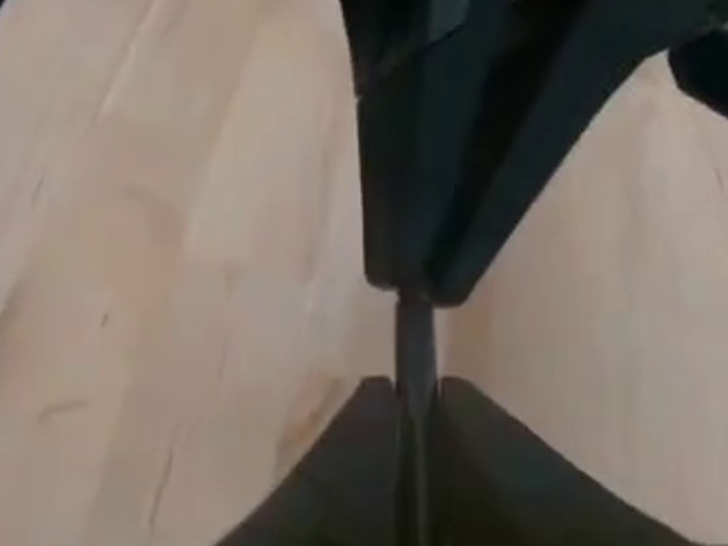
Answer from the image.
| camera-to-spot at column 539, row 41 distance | 11.8 cm |
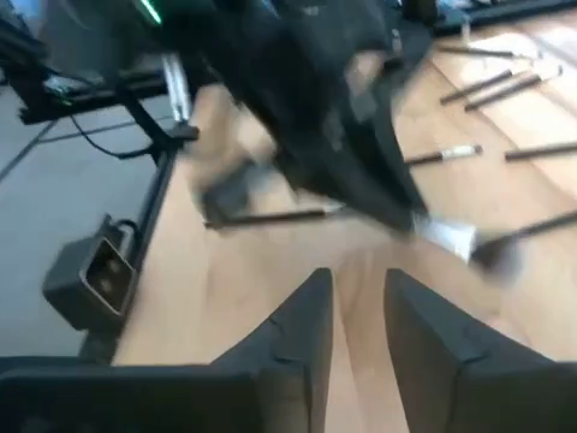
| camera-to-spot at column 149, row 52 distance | 20.4 cm |
